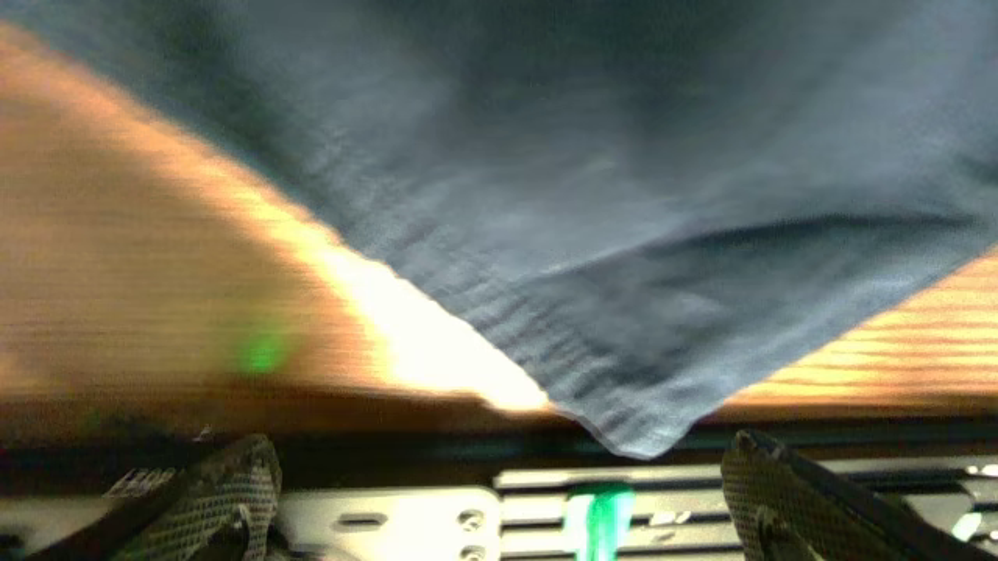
required lateral move for the garment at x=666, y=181: right
the garment observed depth: 5.4 inches
